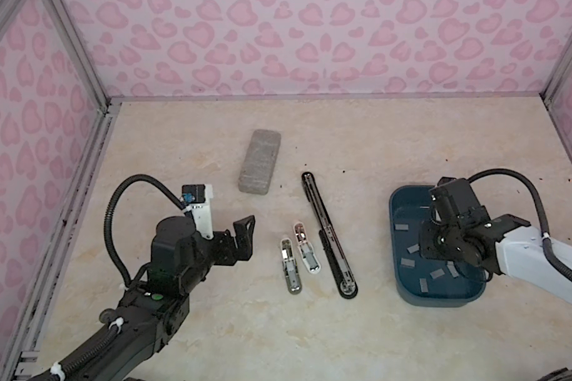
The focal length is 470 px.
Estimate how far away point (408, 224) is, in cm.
98.4
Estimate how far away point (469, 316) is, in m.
0.87
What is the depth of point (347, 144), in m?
1.14
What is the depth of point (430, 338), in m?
0.84
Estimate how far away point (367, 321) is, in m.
0.86
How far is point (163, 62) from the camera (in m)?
1.19
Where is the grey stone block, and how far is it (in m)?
(256, 171), 1.050 m
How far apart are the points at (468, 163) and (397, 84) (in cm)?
28.5
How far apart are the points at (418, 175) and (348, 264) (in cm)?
28.6
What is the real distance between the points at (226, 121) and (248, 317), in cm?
50.0
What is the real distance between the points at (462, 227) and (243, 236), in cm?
34.9
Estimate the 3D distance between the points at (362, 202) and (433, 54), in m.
0.43
